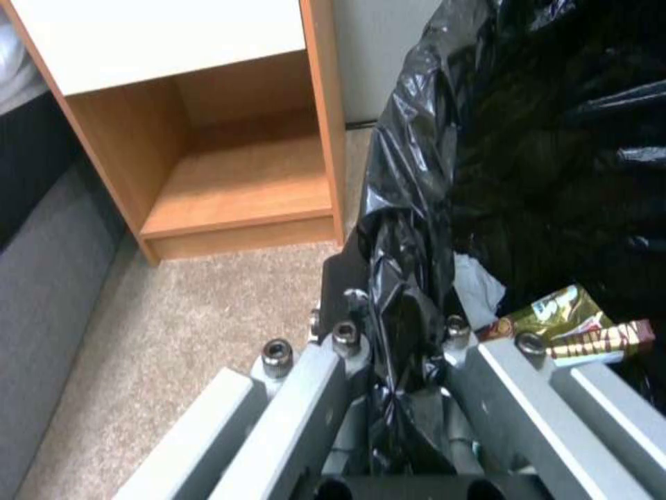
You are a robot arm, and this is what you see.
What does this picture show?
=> A metal gripper is closed around the edge of a black plastic bag that has wrappers and a white scrap in it, next to a wooden cabinet with a white front panel and an open shelf.
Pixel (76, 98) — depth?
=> 49.9 cm
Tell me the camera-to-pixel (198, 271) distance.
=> 64.0 cm
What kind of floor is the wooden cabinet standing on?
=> It is standing on a speckled beige carpet.
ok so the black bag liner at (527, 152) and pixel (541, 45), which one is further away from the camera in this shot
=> The black bag liner at (527, 152)
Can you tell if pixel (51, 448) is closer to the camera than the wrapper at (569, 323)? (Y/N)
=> N
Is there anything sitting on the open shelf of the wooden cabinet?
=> No, it's empty.
